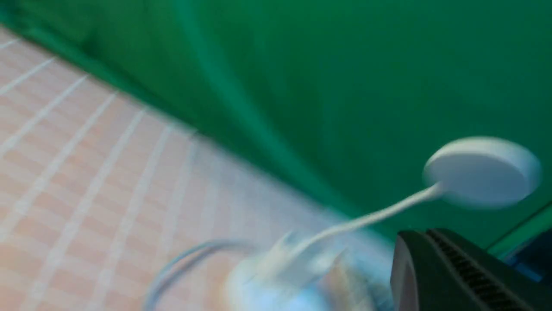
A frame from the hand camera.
### how far away is the spot at column 394, row 240 from the camera in this shot
Give it in cm. No need to be exact.
82

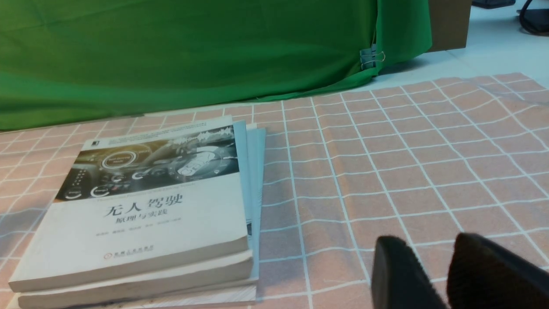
### how far away is the spot at column 357, row 229 from the camera in this shot
Give it in cm. No need to be exact.
33

